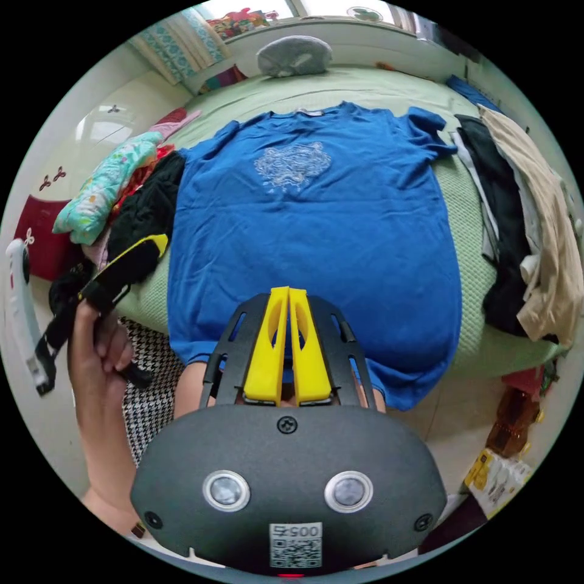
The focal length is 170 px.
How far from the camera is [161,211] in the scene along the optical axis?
258 millimetres

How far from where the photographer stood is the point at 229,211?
0.797ft

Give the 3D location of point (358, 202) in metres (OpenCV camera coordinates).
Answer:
(0.086, -0.123, 0.198)

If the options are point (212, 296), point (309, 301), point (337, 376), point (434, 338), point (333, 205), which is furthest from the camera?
point (212, 296)

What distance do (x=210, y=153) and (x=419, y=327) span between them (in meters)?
0.483

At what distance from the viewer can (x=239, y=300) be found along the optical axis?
0.740 feet

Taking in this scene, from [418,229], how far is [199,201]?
354 millimetres

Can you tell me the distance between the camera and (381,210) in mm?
188

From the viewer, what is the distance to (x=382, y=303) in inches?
6.75

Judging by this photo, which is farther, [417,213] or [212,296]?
[212,296]

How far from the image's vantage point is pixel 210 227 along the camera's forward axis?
248mm

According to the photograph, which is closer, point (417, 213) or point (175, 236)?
point (417, 213)

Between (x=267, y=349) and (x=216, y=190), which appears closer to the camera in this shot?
(x=267, y=349)

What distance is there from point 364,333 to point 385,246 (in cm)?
10.5

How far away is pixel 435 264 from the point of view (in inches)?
6.21

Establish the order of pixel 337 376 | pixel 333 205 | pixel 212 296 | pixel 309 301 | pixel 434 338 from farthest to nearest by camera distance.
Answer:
pixel 212 296, pixel 333 205, pixel 434 338, pixel 309 301, pixel 337 376

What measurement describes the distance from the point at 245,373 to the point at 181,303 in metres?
0.260

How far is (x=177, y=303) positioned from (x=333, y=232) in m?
0.278

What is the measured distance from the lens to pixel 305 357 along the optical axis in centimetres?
7.2

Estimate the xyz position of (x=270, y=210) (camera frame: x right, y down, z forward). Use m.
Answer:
(-0.034, -0.123, 0.228)

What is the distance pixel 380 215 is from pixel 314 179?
4.41 inches

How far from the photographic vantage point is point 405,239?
173 millimetres

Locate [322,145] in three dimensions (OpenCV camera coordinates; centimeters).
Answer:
(5.0, -26.4, 22.9)
